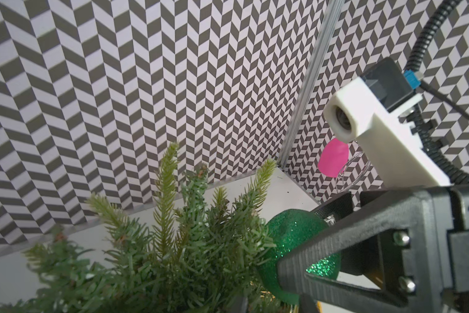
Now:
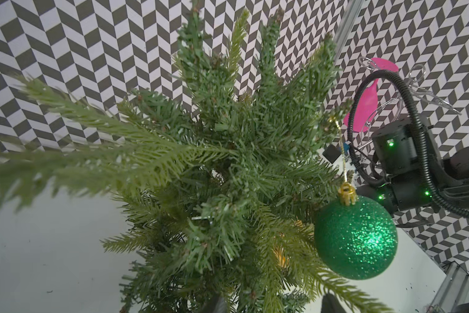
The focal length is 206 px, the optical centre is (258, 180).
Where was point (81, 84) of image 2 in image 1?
[28, 169]
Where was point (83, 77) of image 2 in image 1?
[29, 163]
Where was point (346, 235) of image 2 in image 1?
moved
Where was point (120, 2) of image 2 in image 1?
[69, 86]
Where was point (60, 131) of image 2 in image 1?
[4, 221]
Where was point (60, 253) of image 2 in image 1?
out of view
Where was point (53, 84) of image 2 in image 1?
out of view
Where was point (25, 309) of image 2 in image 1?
out of view
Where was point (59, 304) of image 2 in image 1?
out of view
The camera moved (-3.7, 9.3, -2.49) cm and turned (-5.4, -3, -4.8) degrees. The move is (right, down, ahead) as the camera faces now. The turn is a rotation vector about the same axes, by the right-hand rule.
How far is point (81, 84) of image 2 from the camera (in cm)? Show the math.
Match in image 1: (28, 169)
Lens distortion: small, but non-square pixels can throw off triangulation
Estimated depth: about 41.3 cm
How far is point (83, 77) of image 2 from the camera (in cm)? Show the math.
Match in image 1: (29, 163)
Lens distortion: small, but non-square pixels can throw off triangulation
Estimated depth: about 40.7 cm
